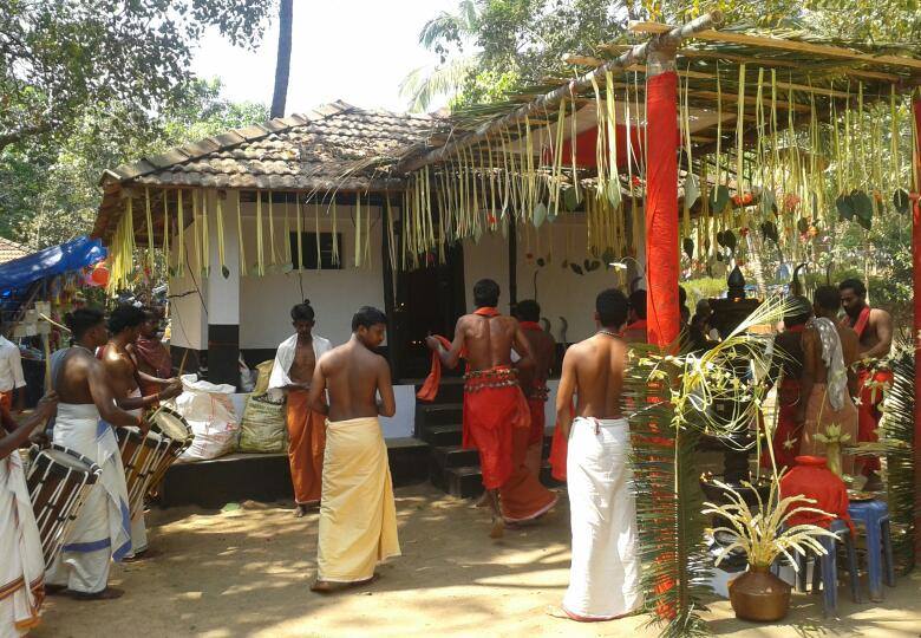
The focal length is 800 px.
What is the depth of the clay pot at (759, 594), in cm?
408.2
